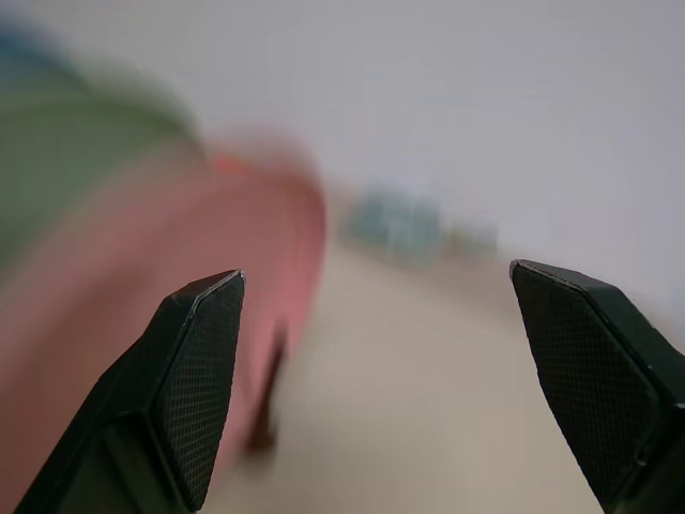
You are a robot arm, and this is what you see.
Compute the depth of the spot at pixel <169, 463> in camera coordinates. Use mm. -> It's roughly 63 millimeters from the lens.
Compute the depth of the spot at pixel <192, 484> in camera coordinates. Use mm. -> It's roughly 70 millimeters from the lens.
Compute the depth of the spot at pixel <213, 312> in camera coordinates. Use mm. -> It's roughly 79 millimeters from the lens.
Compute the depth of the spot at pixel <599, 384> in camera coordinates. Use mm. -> It's roughly 68 millimeters from the lens.
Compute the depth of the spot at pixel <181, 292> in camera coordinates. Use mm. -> It's roughly 80 millimeters from the lens.
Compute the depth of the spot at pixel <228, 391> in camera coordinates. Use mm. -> It's roughly 90 millimeters from the lens.
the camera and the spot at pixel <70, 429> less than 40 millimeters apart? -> No
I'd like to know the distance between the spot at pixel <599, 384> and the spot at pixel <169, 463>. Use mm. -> It's about 69 millimeters.
